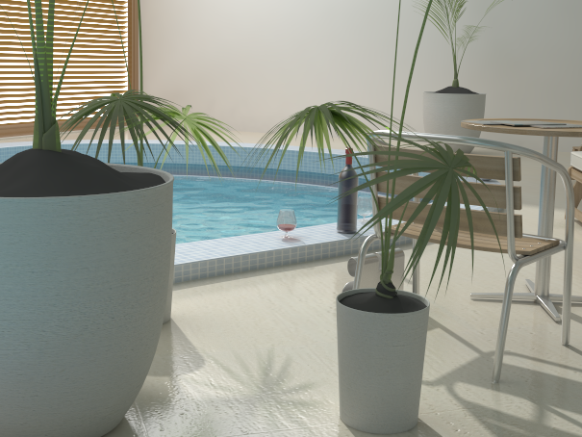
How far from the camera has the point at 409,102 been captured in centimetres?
1028

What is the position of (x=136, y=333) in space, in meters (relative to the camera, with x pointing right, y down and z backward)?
(-0.37, 0.27, -2.06)

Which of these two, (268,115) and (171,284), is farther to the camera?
(268,115)

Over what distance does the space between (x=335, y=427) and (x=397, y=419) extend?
0.54 feet

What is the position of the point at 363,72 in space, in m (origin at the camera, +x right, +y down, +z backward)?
(0.89, -1.80, -10.49)

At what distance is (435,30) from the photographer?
10.0 metres

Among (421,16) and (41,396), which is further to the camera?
(421,16)

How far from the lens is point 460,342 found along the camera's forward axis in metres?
2.98

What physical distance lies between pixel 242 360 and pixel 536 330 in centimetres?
111

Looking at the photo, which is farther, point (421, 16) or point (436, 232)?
point (421, 16)

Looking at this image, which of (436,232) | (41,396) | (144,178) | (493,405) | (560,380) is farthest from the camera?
(436,232)

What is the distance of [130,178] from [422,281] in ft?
6.20

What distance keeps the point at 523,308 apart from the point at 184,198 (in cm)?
444

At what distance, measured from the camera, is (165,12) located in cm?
1164

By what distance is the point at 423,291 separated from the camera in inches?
143

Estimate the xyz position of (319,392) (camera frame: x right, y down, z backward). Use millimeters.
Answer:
(83, 501, -2508)

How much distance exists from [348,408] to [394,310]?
0.29 meters

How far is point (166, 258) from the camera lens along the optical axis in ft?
7.04

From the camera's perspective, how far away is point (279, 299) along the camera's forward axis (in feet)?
11.3

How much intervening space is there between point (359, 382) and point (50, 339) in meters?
0.79

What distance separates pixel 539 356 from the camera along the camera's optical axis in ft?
9.39

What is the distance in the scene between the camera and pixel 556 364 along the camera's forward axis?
279 cm

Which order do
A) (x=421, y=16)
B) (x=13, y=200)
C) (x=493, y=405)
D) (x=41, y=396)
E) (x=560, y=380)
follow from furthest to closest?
1. (x=421, y=16)
2. (x=560, y=380)
3. (x=493, y=405)
4. (x=41, y=396)
5. (x=13, y=200)
